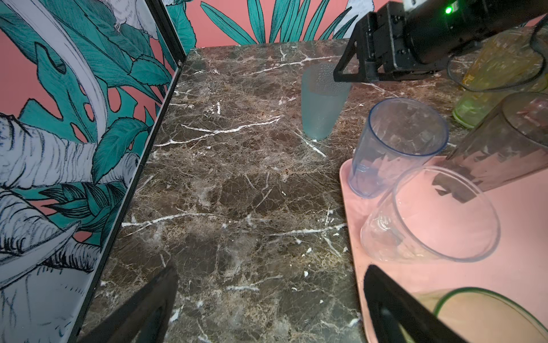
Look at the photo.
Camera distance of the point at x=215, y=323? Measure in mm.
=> about 264 millimeters
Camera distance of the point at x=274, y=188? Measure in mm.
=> about 352 millimeters
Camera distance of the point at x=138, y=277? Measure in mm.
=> about 299 millimeters
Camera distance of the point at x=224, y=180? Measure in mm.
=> about 368 millimeters
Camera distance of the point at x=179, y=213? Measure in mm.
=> about 344 millimeters
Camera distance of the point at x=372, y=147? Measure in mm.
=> about 228 millimeters
